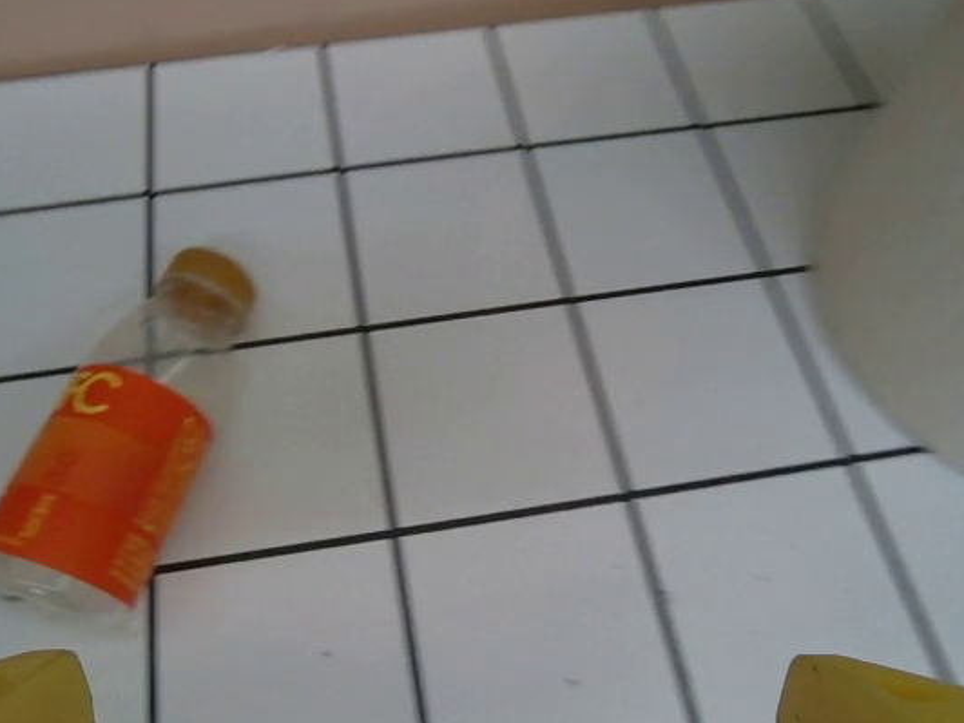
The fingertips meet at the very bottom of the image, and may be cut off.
lateral correction for the orange-labelled bottle at pixel (98, 475) ... left
axial distance tip to the orange-labelled bottle at pixel (98, 475) ... 14.1 cm
